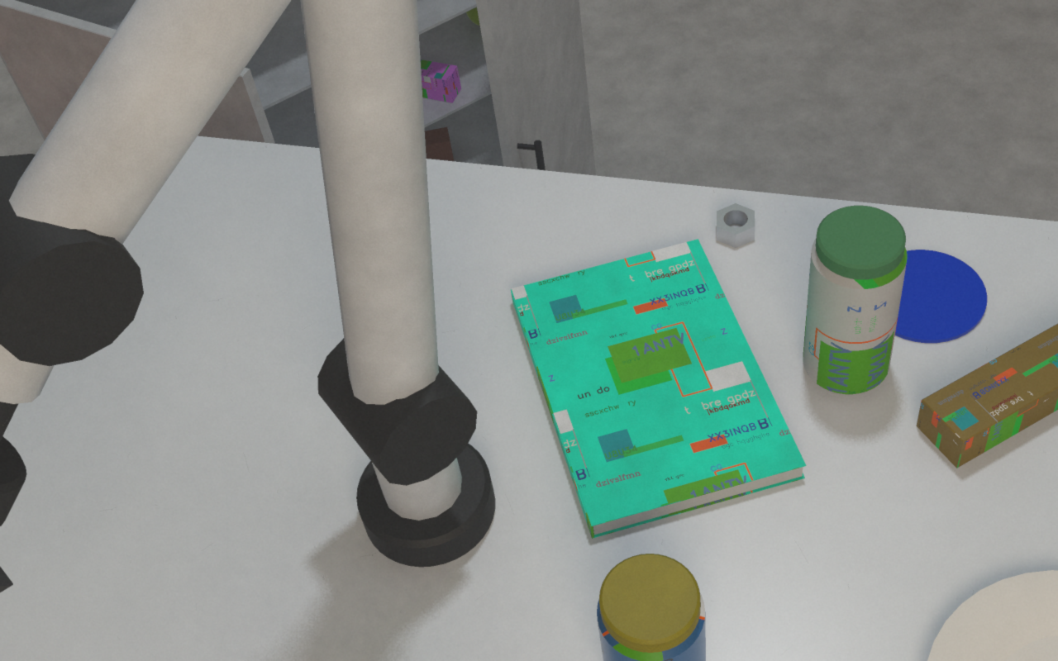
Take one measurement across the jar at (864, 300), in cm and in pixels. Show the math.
Actual size ≈ 6.4 cm
Endpoints: (808, 292), (898, 306)
Size in pixels = √((898 − 808)² + (306 − 292)²) = 91 px
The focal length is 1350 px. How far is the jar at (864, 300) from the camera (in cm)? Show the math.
Distance from the camera = focal length × actual size ÷ size in pixels = 1350 × 6.4 ÷ 91 = 94.9 cm
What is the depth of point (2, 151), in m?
2.725
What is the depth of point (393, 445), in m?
0.862
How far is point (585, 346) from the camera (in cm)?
107.3
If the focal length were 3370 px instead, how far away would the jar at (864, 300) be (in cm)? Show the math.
Distance from the camera = focal length × actual size ÷ size in pixels = 3370 × 6.4 ÷ 91 = 237.0 cm
